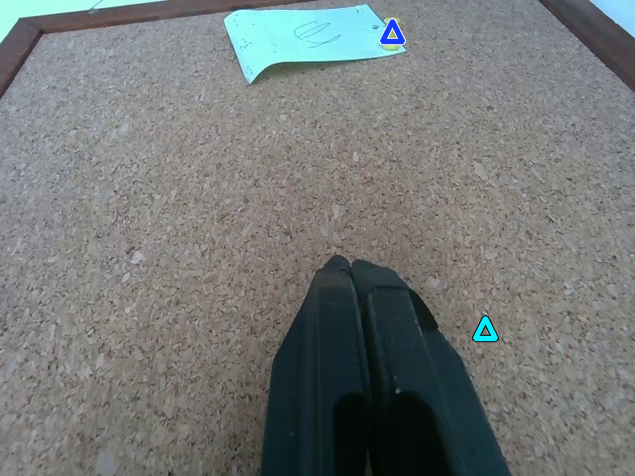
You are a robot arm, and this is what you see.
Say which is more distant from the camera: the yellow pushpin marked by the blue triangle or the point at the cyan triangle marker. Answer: The yellow pushpin marked by the blue triangle is deeper.
